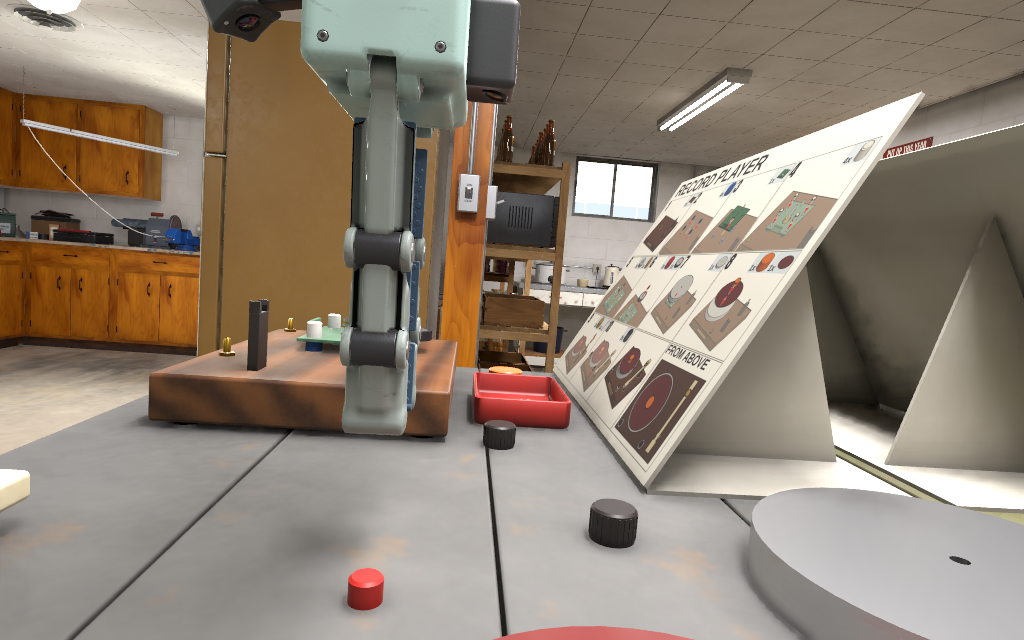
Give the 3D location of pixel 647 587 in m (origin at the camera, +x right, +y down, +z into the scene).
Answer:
(0.061, 0.120, 0.267)

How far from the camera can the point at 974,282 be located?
471 millimetres

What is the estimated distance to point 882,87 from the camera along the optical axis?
3.34 meters

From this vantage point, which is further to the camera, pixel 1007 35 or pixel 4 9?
pixel 4 9

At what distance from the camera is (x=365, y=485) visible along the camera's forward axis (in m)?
0.36

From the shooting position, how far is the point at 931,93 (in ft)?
11.06

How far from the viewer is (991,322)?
18.72 inches

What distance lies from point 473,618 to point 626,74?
3.64 m

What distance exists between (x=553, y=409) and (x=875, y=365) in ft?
1.49

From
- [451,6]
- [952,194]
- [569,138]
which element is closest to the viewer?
[451,6]

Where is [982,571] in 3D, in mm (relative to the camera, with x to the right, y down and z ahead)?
(203, 109, 258)

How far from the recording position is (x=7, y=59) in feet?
13.67

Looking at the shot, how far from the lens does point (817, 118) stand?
403.5 cm

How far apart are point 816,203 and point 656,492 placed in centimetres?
22.2

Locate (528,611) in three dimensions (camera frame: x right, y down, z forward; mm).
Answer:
(7, 118, 241)

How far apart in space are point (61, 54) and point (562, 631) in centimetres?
514.5

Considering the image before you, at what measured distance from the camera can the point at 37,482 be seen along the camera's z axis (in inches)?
12.87

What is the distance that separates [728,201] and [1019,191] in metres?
0.21

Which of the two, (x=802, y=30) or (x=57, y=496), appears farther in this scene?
(x=802, y=30)

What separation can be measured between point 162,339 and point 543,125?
371.7 centimetres

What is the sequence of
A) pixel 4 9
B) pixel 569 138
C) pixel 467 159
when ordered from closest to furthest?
pixel 467 159, pixel 4 9, pixel 569 138

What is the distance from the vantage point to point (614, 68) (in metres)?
3.37
